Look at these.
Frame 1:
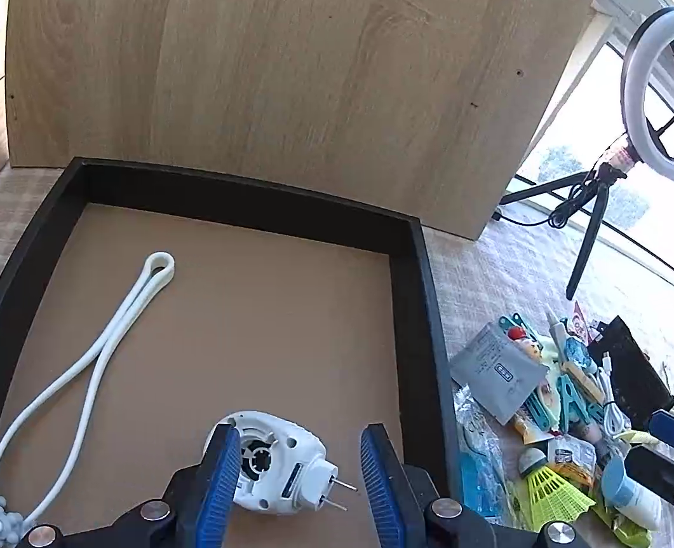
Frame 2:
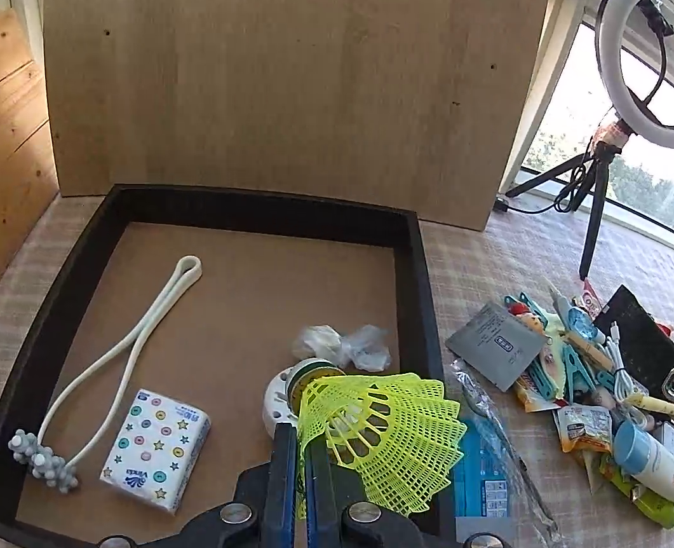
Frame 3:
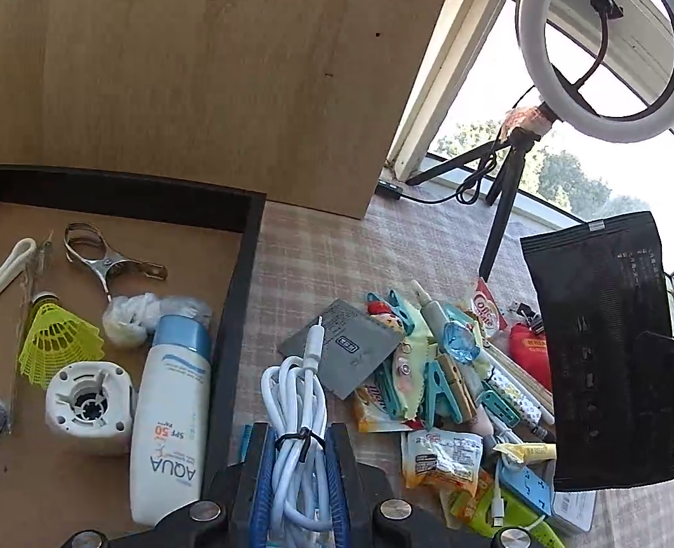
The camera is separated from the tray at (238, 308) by 0.266 metres.
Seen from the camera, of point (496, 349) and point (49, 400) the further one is point (496, 349).
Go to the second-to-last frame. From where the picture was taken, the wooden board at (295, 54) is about 0.355 metres away.
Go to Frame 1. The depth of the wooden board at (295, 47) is 0.303 metres.
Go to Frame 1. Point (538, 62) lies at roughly 0.321 metres from the camera.
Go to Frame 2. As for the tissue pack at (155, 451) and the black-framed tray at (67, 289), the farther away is the black-framed tray.
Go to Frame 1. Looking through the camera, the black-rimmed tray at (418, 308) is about 0.307 metres away.
